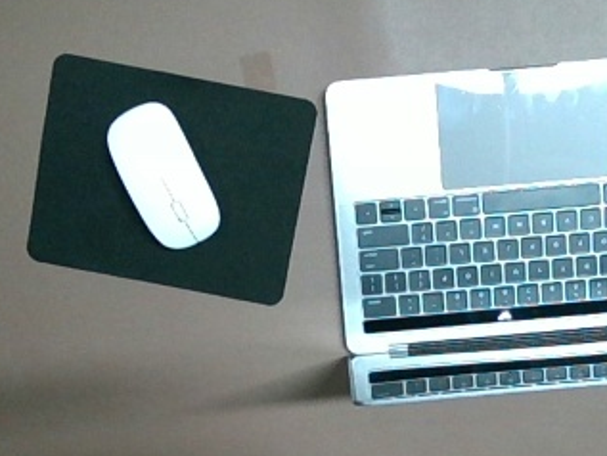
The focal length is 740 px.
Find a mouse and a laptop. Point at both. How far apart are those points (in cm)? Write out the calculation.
Mouse: at (156, 163), depth ≈ 55.6 cm
Laptop: at (531, 213), depth ≈ 57.6 cm
Difference across the image ≈ 28.9 cm
Depth difference = 57.6 − 55.6 = 2.0 cm
Distance = √(difference across the image² + depth difference²) = √(28.9² + 2.0²) = 29.0 cm
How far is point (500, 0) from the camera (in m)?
0.560
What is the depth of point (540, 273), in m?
0.582
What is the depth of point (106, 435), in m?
0.605
